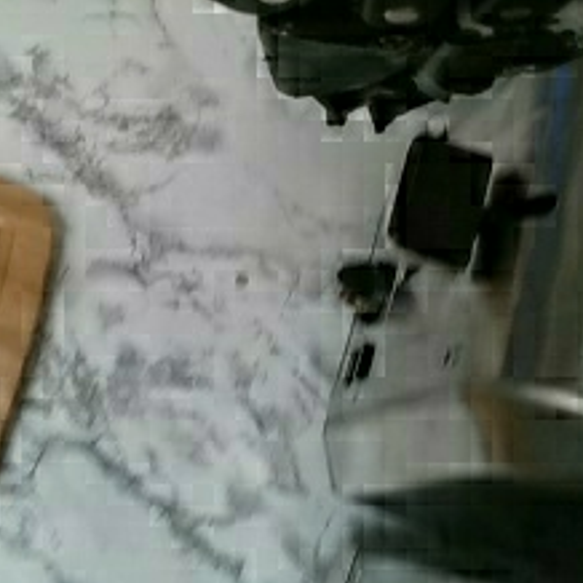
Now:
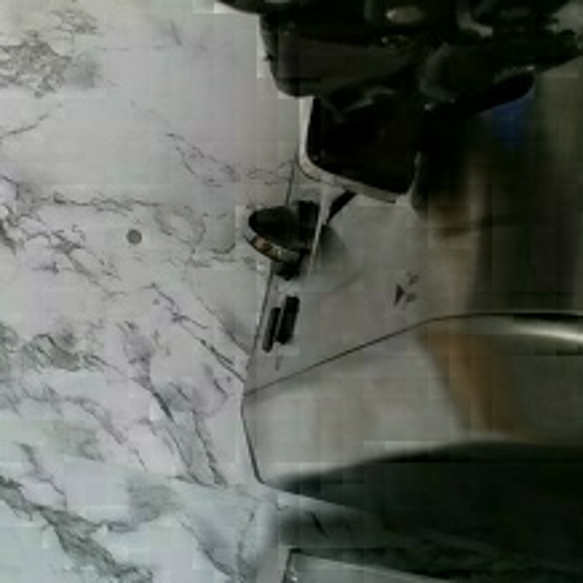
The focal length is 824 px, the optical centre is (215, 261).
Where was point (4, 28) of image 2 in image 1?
[144, 101]
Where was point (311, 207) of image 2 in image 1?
[389, 267]
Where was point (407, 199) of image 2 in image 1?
[462, 281]
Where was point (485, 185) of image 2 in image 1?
[522, 280]
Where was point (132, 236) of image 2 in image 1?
[240, 280]
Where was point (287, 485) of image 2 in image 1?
[355, 500]
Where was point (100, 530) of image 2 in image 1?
[203, 522]
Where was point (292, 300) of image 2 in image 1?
[368, 347]
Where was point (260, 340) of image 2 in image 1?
[342, 375]
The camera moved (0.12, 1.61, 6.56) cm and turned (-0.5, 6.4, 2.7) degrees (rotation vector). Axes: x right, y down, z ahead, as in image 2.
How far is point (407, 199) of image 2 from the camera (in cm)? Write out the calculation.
Same point in image 1: (462, 281)
Lens distortion: small
Without the rotation = (462, 281) rotated by (0.5, -6.4, -2.7) degrees = (365, 264)
Disparity in y = 264 - 199 = 65 px
Pixels from centre = 264 - 261 = 3 px
Depth = (focal length × move down - pixels from centre × move ahead) / disparity = (824 × 1.61 - 3 × 6.56) / 65 = (1326.64 - 19.68) / 65 = 1306.96 / 65 = 20.1 cm
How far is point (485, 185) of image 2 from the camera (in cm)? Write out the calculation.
Same point in image 1: (522, 280)
Lens distortion: small
Without the rotation = (522, 280) rotated by (0.5, -6.4, -2.7) degrees = (421, 260)
Disparity in y = 260 - 185 = 75 px
Pixels from centre = 260 - 261 = -1 px
Depth = (focal length × move down - pixels from centre × move ahead) / disparity = (824 × 1.61 - (-1) × 6.56) / 75 = (1326.64 - (-6.56)) / 75 = 1333.2 / 75 = 17.8 cm
